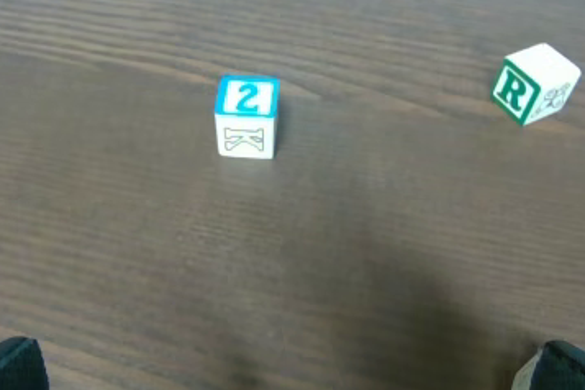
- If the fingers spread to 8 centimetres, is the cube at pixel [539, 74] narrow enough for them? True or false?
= true
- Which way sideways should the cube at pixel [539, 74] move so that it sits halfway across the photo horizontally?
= left
